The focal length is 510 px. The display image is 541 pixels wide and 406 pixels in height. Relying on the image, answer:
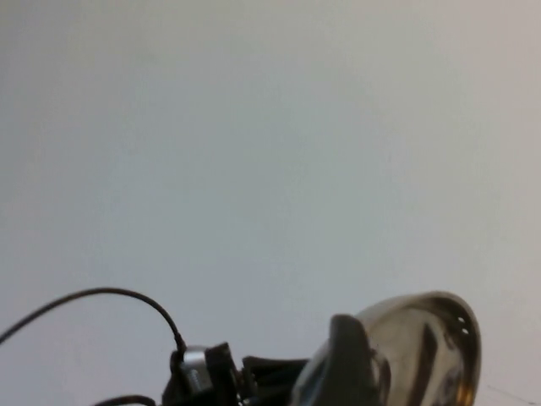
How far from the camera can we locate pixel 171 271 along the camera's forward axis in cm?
61.4

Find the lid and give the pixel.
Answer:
[423,347]

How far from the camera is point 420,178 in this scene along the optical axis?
0.592 meters

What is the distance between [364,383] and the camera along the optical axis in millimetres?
87

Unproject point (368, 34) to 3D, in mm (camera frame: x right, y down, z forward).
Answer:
(115, -208, 595)

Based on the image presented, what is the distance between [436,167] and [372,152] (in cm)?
7.4

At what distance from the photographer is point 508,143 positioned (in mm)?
580

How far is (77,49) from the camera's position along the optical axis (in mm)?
628

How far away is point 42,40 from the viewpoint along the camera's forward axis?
0.630m

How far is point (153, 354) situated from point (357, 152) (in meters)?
0.338

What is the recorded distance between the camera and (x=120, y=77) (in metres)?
0.623

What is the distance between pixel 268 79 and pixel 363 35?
4.70 inches

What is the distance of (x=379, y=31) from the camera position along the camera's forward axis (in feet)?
1.947

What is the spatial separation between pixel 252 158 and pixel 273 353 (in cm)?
23.3

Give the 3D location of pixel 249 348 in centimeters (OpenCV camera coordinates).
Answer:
(-2.3, 15.9, 60.8)
